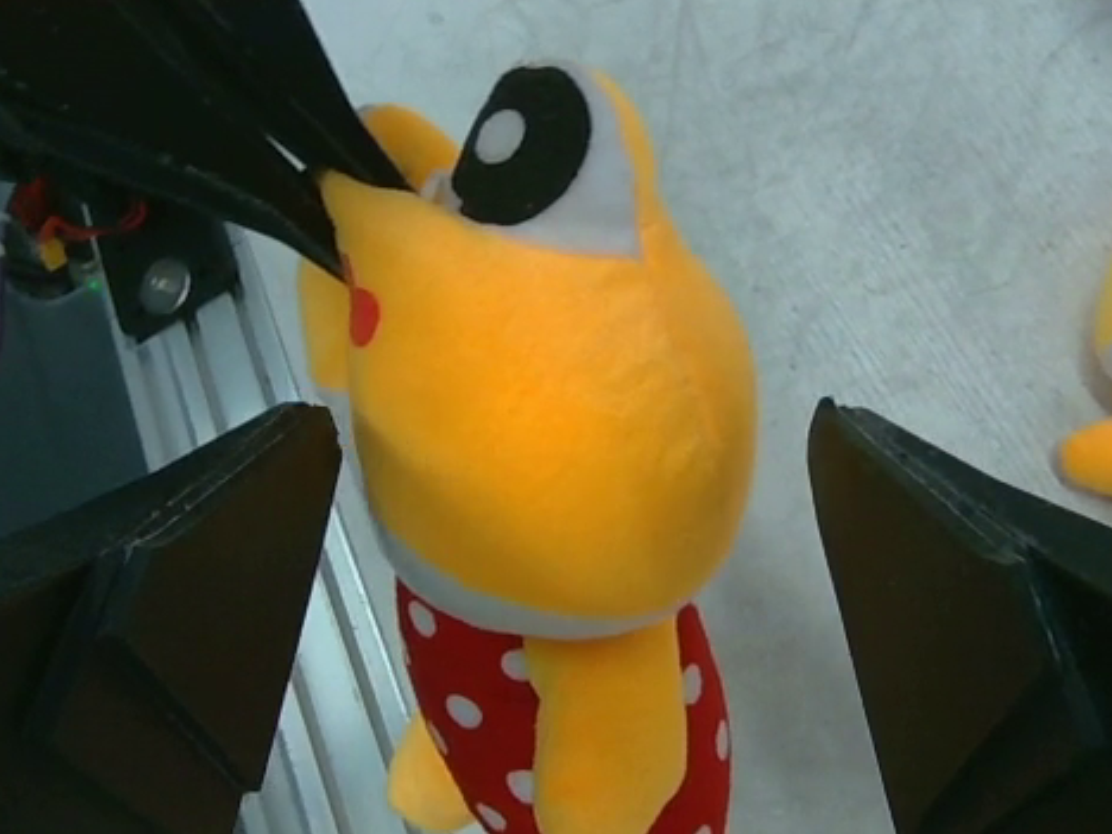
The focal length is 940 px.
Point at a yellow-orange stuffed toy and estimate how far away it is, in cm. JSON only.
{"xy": [533, 352], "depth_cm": 13.6}
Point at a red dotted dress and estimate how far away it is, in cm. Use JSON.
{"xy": [469, 673], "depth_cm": 17.8}
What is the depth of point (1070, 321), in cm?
35.1
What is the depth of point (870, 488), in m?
0.116
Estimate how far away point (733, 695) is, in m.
0.353
